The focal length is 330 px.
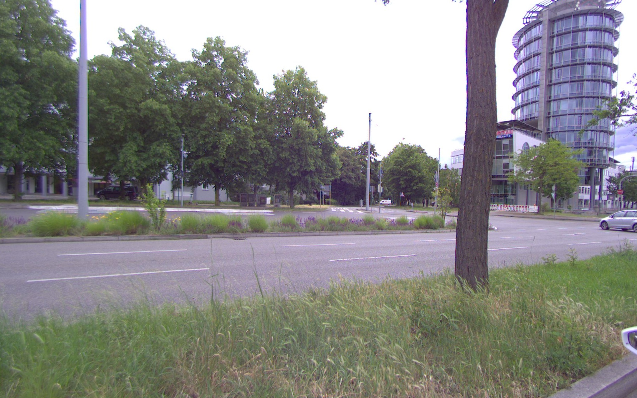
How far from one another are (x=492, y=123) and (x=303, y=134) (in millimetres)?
26526

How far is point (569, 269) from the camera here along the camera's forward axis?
6531mm

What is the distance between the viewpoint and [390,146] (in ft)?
252

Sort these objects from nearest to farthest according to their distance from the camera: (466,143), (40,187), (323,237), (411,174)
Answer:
(466,143), (323,237), (40,187), (411,174)

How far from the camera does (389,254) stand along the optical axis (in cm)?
922

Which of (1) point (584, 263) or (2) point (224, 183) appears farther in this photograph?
(2) point (224, 183)

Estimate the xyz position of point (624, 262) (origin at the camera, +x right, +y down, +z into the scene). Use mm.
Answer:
(7163, 1378, 7696)

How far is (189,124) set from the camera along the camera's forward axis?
29989 millimetres

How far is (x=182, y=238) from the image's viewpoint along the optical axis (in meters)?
12.0

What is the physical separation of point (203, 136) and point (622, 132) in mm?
28109

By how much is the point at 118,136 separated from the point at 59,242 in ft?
69.1

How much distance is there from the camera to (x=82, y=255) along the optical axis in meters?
8.05

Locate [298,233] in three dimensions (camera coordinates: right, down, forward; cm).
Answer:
(-100, 141, 1470)

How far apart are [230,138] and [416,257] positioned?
23564mm

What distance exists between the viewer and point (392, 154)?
6293cm

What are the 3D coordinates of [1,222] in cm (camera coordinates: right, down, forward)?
(-1039, 66, 1064)

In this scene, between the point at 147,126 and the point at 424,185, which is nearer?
the point at 147,126

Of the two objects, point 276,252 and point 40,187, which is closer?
point 276,252

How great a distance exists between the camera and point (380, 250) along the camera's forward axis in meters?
10.1

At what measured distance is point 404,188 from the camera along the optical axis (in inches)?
2442

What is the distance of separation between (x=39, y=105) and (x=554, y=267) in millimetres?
32917

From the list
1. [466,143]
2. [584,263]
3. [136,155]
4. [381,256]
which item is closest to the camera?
[466,143]

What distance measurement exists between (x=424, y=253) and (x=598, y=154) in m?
87.3
